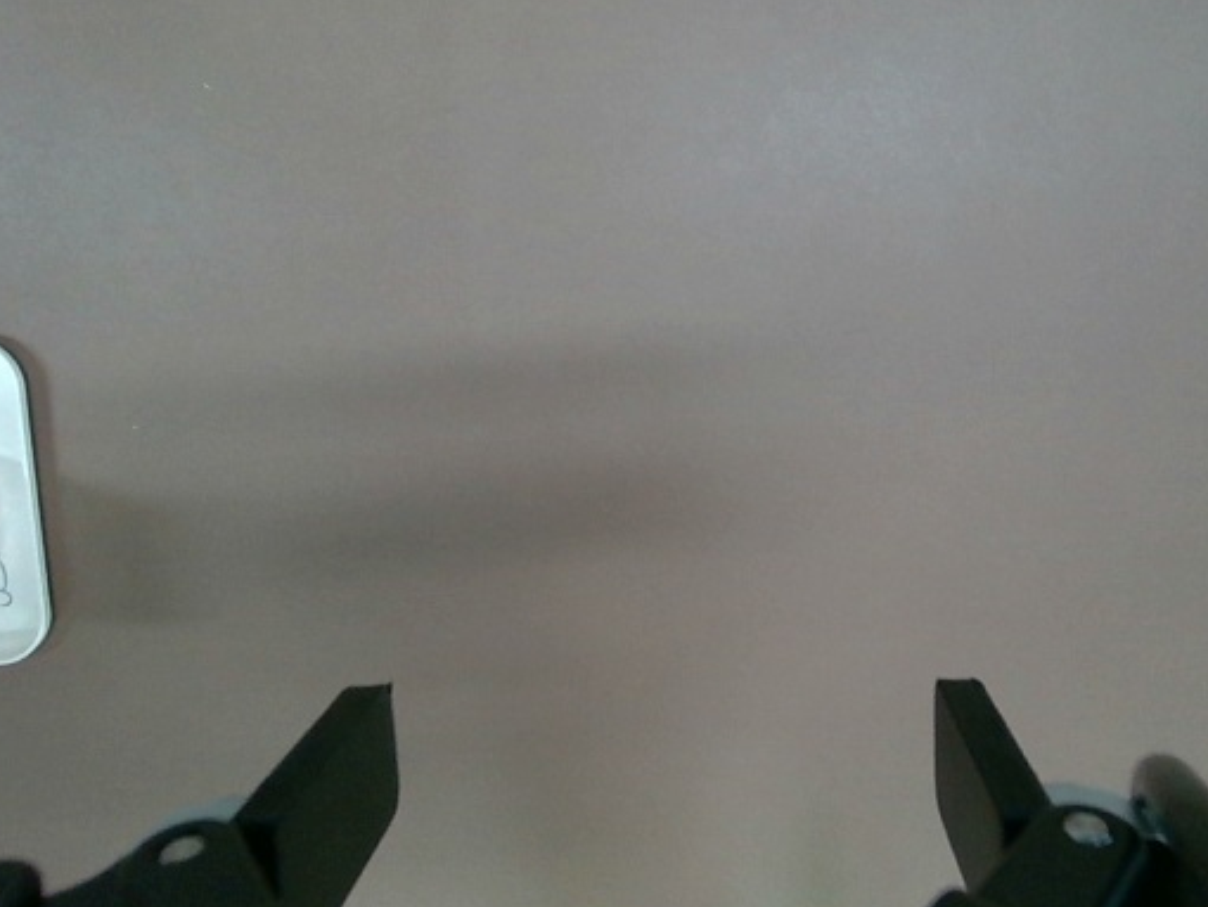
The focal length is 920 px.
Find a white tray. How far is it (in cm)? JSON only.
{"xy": [5, 602], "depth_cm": 60.1}
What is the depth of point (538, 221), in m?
0.576
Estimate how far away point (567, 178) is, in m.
0.572
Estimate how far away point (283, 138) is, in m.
0.567
